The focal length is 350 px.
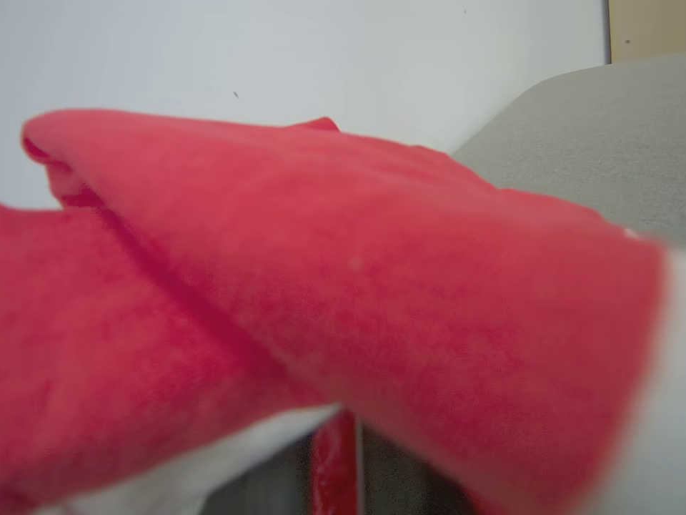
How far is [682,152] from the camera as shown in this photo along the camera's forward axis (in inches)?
11.05

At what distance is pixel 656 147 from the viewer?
11.62 inches

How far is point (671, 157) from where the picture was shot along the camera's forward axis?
281 millimetres

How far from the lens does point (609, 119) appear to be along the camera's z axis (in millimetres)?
348

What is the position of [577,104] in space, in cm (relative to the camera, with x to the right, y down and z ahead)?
(25.2, -16.4, 38.6)

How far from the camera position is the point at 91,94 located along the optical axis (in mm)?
303

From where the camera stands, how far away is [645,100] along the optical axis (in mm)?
353

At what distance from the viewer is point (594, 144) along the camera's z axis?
0.323 meters

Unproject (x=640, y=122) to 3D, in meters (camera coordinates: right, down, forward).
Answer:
(0.271, -0.123, 0.327)

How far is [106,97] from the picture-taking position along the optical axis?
311 mm

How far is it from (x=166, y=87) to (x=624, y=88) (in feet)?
1.584

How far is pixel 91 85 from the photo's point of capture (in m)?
0.302

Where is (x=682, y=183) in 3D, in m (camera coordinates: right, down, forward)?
(0.243, -0.053, 0.257)
